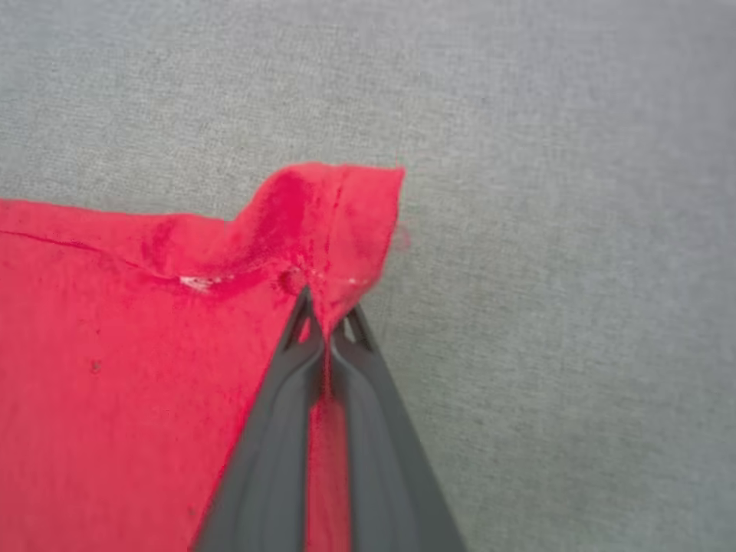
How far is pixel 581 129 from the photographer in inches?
7.86

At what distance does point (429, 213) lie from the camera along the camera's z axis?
0.179 metres

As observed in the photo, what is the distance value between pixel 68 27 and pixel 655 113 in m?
0.338

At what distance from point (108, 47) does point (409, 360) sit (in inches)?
9.46

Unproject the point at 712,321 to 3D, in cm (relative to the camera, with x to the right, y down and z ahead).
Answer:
(15.3, 2.0, 17.9)

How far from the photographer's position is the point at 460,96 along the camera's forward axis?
0.199 meters

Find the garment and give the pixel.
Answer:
[322,223]

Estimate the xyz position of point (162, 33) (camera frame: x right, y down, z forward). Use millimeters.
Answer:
(-119, -143, 200)

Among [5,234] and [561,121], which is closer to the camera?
[5,234]

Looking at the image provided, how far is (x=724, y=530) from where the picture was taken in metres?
0.160

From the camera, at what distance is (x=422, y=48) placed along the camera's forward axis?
207 mm

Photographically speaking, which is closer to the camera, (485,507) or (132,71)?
(485,507)

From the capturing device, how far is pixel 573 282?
176mm

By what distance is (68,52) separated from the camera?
192mm

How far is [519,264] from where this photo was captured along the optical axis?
176 mm

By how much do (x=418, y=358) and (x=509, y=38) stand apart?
185 mm

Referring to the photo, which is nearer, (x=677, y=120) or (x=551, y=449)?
(x=551, y=449)

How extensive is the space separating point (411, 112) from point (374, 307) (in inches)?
4.08
